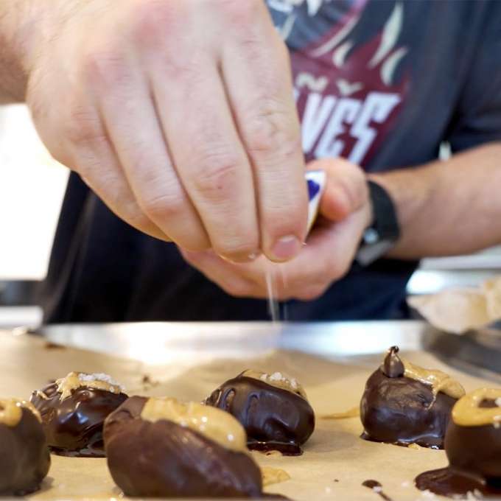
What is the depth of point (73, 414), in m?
0.331
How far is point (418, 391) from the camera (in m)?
0.344
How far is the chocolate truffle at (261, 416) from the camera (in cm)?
33.6
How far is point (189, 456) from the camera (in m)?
0.263
